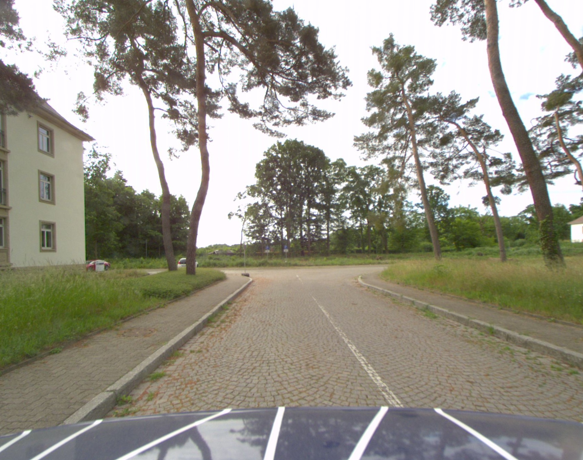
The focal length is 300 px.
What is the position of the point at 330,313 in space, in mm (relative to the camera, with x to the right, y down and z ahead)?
(1126, 2459, 8792)

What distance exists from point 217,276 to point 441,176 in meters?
25.2

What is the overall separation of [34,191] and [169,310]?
18887 mm

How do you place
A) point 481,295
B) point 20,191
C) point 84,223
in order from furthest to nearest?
point 84,223 > point 20,191 > point 481,295

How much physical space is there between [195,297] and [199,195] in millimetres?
6225

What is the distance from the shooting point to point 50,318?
5.32 metres

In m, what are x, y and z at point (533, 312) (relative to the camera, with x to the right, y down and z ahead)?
(5.55, 1.91, 7.05)

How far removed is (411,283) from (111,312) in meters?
11.6

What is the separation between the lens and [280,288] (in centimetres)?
1524

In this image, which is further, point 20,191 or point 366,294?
point 20,191

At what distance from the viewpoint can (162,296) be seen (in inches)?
379

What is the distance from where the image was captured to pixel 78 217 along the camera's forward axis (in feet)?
81.5

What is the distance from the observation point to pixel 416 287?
1291 cm

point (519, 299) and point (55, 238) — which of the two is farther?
point (55, 238)

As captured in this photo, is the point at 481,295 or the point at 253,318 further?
the point at 481,295

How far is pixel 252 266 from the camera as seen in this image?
39.3 meters

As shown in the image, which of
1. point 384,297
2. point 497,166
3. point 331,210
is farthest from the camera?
point 331,210

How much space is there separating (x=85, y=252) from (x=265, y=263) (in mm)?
20488

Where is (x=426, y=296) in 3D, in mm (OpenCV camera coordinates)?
(4898, 2445, 11051)

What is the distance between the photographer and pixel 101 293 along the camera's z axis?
22.3 feet

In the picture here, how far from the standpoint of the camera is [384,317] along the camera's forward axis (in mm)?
8188

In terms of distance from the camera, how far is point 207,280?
15.3m

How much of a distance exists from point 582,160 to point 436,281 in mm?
38771
